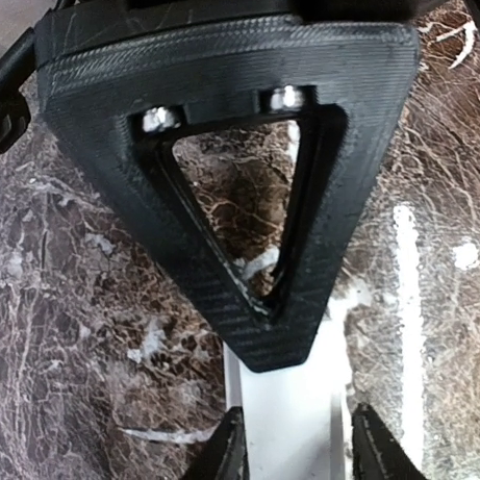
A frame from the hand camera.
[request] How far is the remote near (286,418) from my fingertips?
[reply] approx 0.4 cm
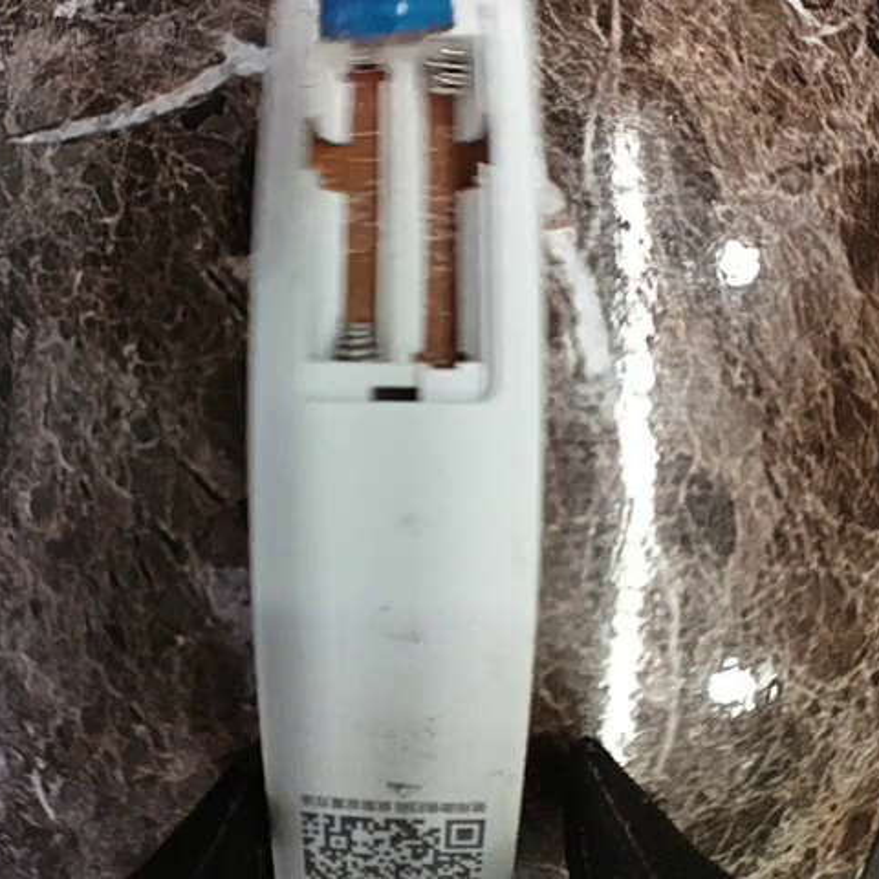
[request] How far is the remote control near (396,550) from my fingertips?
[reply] approx 4.5 cm
